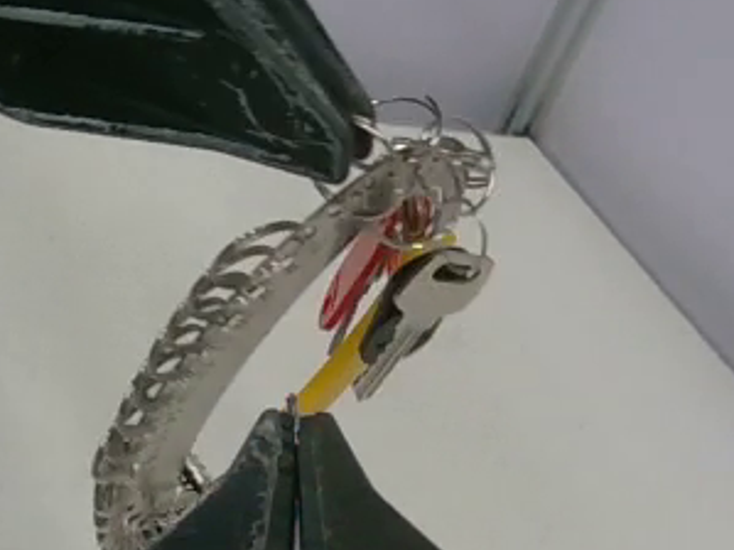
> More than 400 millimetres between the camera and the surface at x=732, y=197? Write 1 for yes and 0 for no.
1
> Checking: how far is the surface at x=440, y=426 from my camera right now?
Approximately 565 millimetres
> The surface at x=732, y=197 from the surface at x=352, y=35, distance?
Approximately 343 millimetres
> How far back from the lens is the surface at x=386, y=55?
Approximately 877 millimetres
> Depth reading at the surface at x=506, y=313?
Approximately 682 millimetres
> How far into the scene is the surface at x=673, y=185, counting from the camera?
Approximately 816 millimetres
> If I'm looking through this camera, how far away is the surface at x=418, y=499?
Approximately 512 millimetres
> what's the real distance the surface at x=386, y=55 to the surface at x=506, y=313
Approximately 308 millimetres
